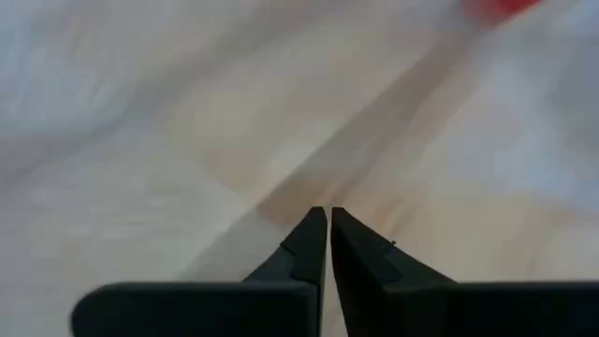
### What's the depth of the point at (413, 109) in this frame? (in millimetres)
about 199 millimetres

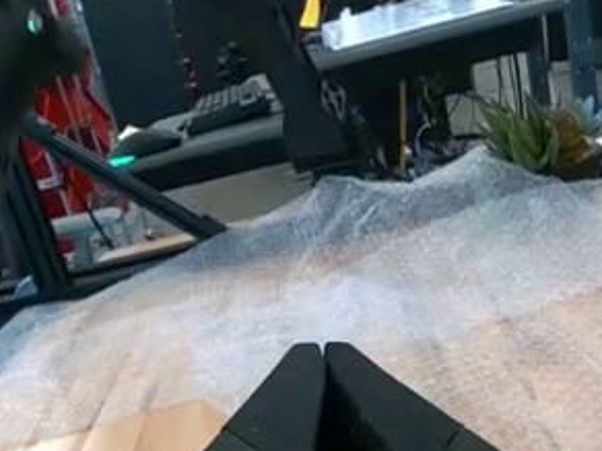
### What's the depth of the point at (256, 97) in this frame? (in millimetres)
about 870 millimetres

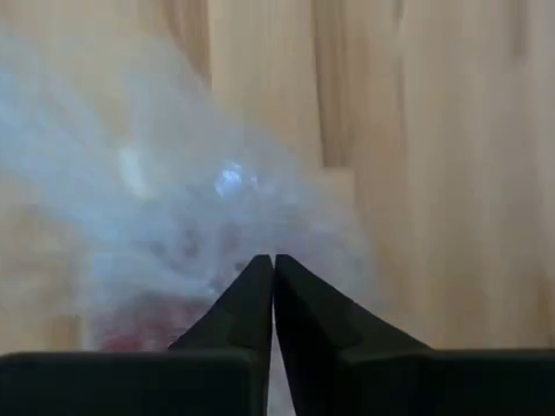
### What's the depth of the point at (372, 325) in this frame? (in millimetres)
about 67 millimetres

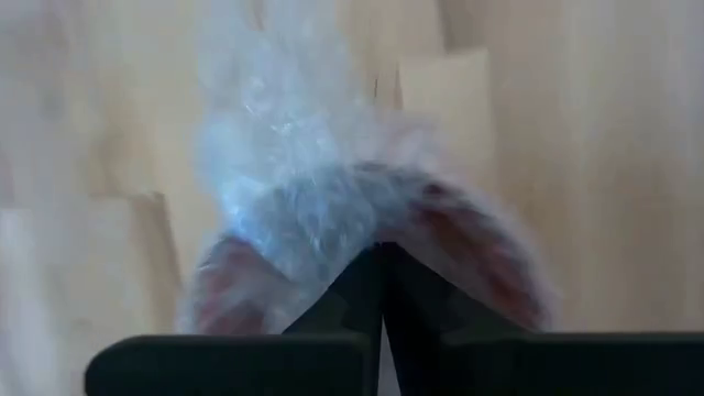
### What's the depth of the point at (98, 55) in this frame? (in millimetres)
about 187 millimetres

